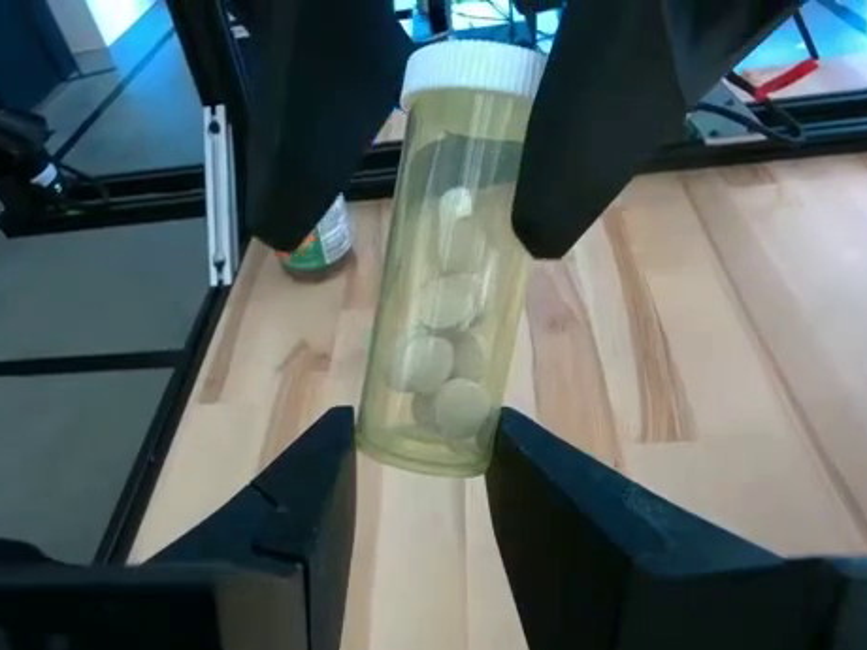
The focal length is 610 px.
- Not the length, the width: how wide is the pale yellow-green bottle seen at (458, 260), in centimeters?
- About 2.2 centimeters across.
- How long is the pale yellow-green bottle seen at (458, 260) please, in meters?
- Approximately 0.063 meters.
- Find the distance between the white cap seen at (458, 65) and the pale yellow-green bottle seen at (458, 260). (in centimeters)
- Around 2.8 centimeters, point to point.
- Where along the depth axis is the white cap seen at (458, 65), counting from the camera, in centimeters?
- I'd estimate 8.8 centimeters.
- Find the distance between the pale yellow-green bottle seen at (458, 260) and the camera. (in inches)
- Somewhere near 3.5 inches.
